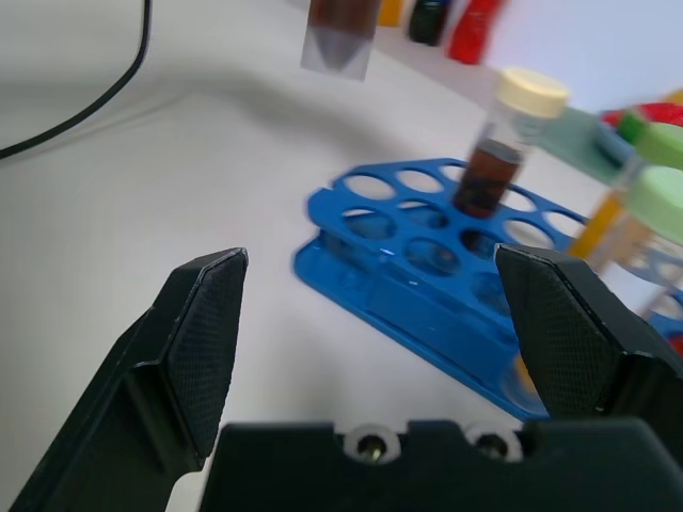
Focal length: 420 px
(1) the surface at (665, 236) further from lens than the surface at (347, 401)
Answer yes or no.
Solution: No.
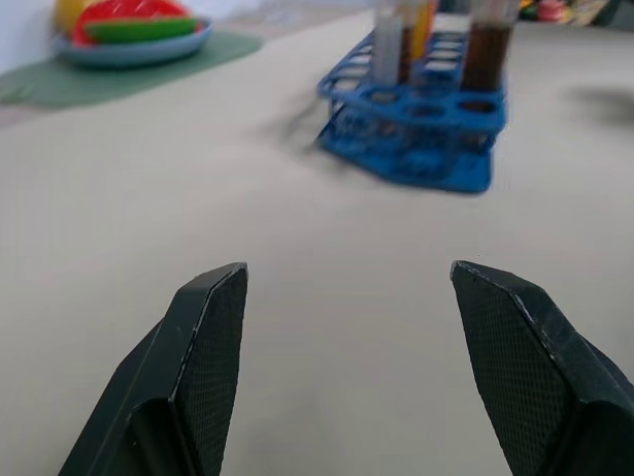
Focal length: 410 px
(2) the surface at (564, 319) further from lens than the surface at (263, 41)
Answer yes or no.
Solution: No.
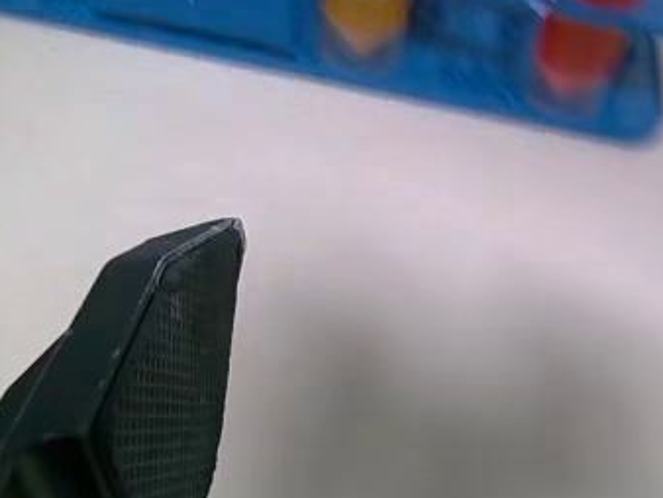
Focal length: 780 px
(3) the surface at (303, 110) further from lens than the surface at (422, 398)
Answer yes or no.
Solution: Yes.
